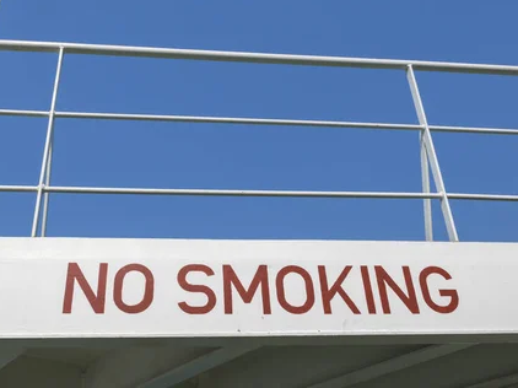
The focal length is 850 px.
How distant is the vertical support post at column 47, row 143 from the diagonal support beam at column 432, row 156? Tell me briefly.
Best guess: 1.9 metres.

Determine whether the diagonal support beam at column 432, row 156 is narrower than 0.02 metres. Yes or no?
no

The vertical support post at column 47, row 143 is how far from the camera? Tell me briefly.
4.1 metres.

